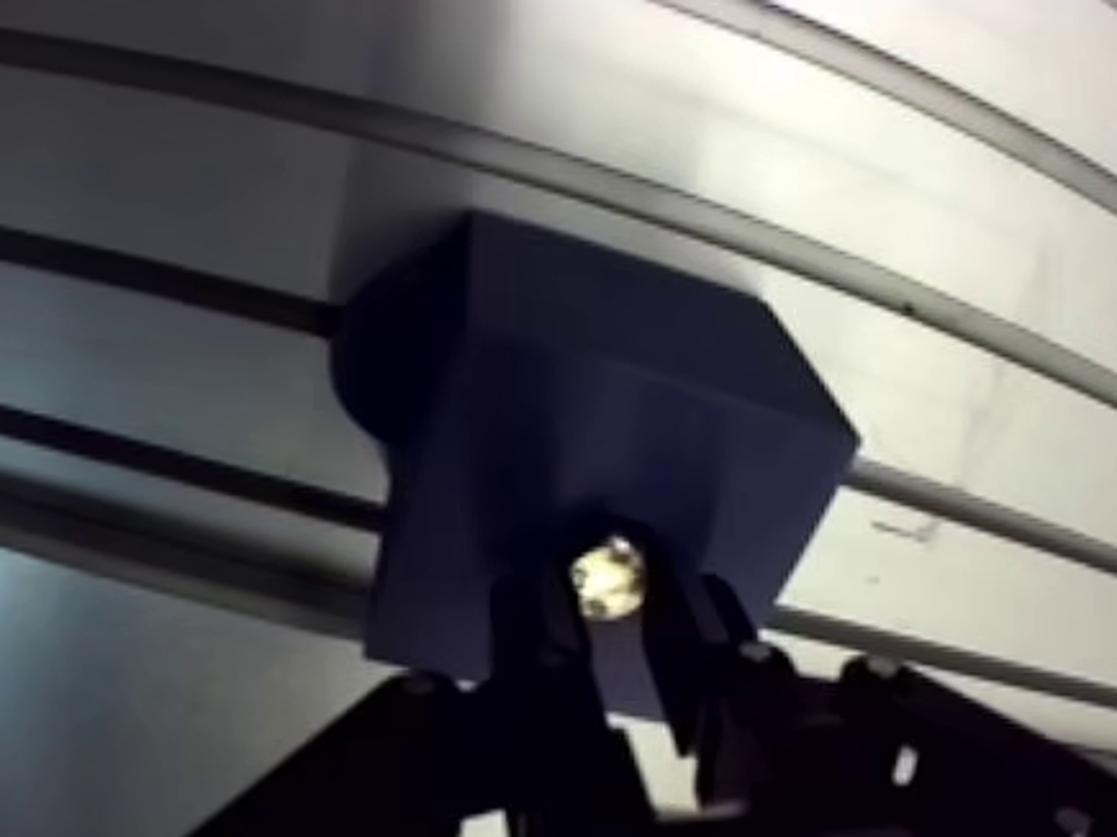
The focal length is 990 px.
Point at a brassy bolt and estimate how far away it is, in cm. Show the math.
Pixel: (609, 576)
Endpoints: (571, 577), (645, 577)
Span in the image = 645 - 571 = 74 px
True span ≈ 1.4 cm
Distance from the camera = focal length · true span / span in the image = 990 · 1.4 / 74 = 18.7 cm
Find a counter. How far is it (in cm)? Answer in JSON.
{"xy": [1046, 335], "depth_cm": 22.4}
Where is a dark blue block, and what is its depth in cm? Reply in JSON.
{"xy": [558, 412], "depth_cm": 16.5}
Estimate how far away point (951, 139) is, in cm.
20.2
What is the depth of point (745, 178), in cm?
21.1
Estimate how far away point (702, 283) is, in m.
0.22
